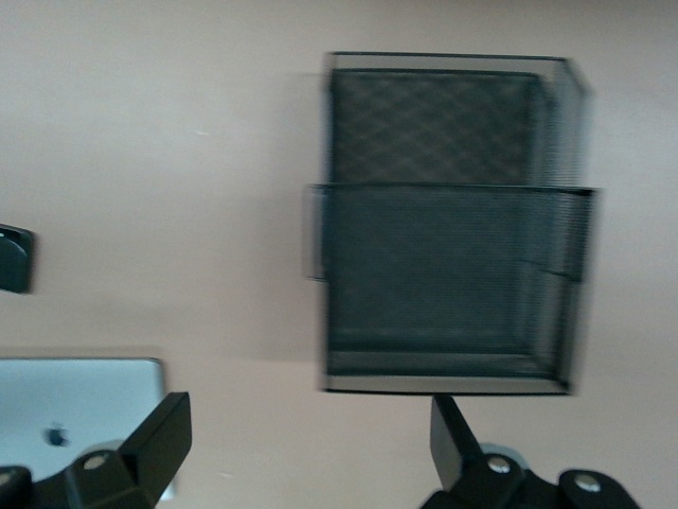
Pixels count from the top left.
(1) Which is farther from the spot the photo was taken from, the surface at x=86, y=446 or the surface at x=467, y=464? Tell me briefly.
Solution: The surface at x=86, y=446, by depth.
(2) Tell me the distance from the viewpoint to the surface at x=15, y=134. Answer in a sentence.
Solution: Its depth is about 50.4 cm.
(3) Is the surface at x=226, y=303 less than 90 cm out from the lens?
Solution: Yes
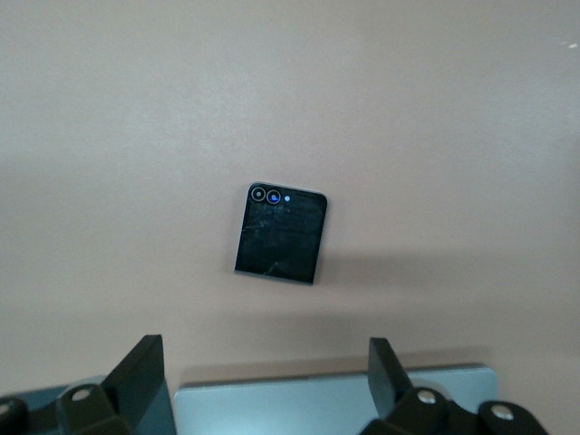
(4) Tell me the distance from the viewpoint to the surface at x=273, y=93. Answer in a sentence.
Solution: Its depth is about 30.7 cm.
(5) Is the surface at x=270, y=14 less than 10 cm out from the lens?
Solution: No
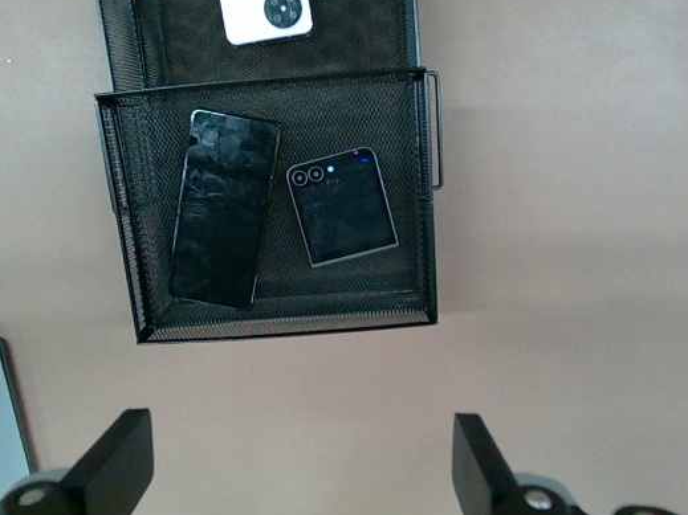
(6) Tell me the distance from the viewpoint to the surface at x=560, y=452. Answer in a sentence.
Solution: Its depth is about 61.2 cm.
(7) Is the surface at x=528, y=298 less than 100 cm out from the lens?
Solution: Yes
